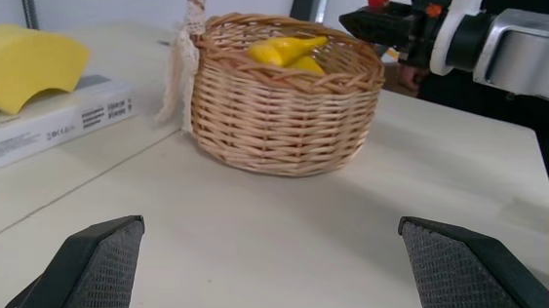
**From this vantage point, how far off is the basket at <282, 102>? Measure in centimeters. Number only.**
32.7

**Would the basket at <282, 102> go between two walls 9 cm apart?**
no

